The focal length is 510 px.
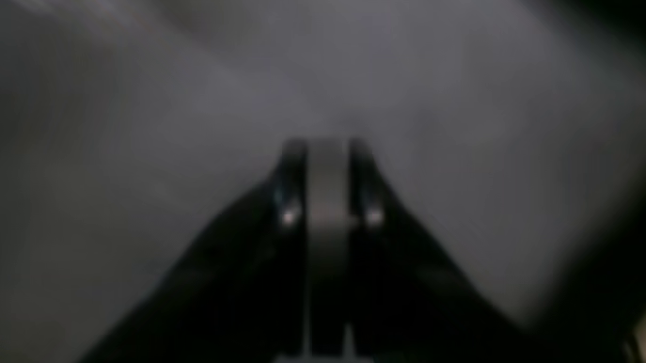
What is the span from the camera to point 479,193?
163 mm

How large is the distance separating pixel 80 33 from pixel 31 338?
0.090 metres

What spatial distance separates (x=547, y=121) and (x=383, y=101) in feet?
0.181

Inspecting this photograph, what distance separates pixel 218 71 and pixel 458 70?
7.2cm

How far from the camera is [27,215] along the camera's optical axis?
0.146 m

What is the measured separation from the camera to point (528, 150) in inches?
6.48

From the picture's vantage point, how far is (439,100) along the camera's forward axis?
157 mm

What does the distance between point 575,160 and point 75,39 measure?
0.158 metres

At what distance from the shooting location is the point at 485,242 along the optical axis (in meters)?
0.165

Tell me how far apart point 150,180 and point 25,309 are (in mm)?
54

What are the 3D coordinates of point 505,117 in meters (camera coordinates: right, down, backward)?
(0.057, -0.020, -0.162)

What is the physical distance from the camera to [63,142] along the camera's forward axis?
0.477 feet

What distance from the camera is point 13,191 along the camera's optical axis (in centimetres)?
14.5

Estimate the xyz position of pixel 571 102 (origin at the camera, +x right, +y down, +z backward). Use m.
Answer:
(0.080, -0.025, -0.166)

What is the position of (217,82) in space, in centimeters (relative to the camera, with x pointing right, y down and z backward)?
(-3.0, -2.8, -14.8)

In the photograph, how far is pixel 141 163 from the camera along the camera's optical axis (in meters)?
0.148

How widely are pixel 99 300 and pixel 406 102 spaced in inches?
4.32

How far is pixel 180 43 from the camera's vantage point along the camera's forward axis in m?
0.146
